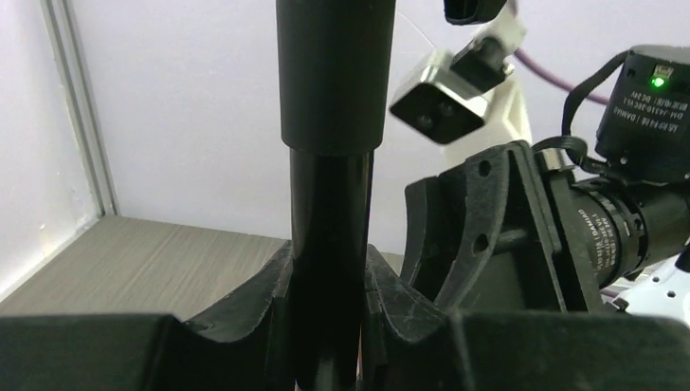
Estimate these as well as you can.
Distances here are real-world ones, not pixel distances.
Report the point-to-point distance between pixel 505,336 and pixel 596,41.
0.645 metres
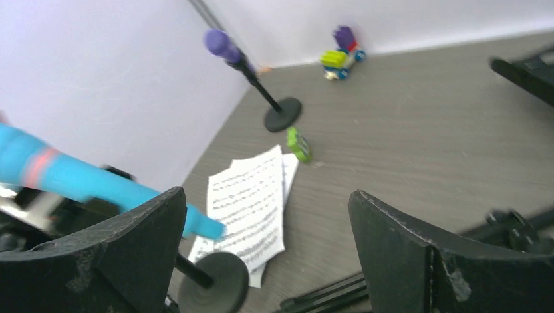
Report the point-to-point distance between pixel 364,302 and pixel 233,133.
0.594 metres
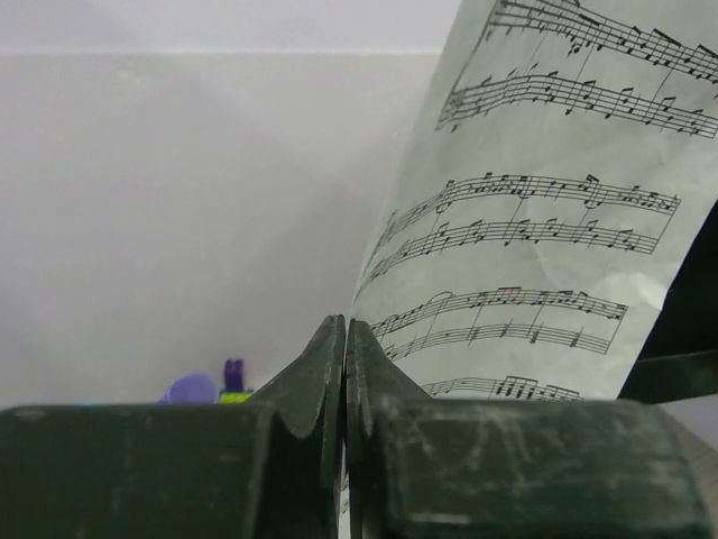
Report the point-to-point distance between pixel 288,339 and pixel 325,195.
0.281 metres
